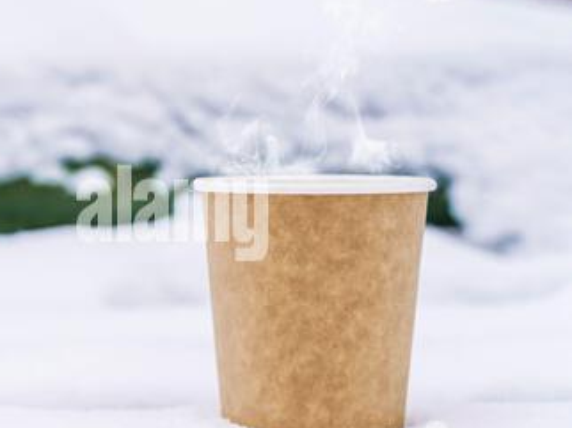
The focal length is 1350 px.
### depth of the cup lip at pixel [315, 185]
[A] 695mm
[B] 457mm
[B]

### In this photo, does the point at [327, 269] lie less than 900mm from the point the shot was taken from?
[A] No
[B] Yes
[B]

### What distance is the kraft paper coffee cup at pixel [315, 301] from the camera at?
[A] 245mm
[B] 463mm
[B]

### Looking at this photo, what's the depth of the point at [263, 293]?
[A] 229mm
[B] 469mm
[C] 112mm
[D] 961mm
[B]

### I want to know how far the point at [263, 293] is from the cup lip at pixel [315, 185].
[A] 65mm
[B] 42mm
[B]

